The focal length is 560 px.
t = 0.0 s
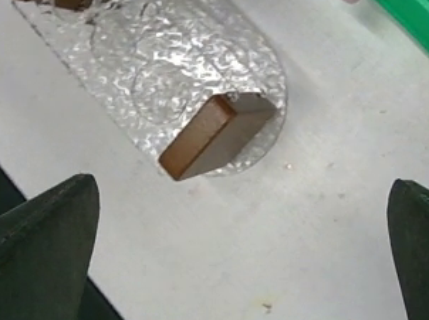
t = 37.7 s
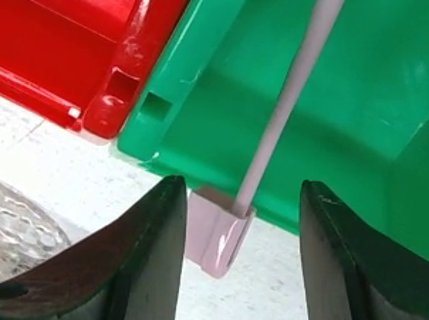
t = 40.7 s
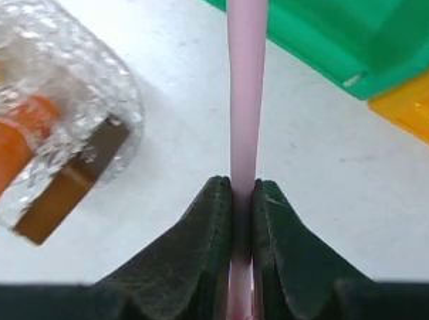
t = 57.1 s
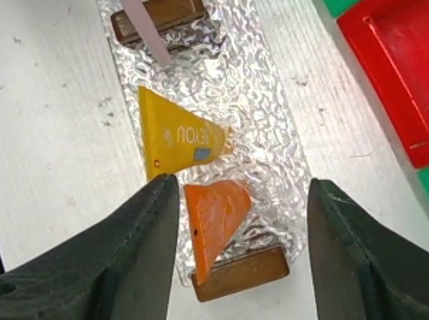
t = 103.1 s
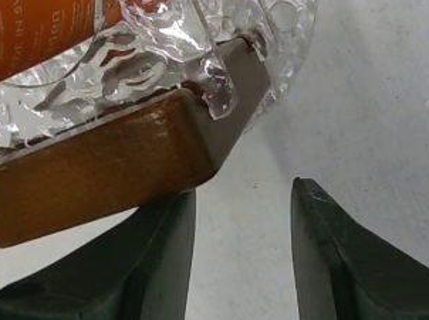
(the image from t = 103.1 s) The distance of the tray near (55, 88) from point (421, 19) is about 112mm.
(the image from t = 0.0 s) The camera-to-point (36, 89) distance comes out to 486mm.
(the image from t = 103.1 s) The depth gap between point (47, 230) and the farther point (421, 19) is 45mm.
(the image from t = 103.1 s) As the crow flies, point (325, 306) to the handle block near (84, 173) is 56mm.
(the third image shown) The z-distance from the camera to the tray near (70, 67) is 364mm.
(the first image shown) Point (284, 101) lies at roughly 391mm from the camera.
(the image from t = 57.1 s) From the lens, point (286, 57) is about 421mm away.
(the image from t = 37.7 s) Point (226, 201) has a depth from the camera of 193mm.
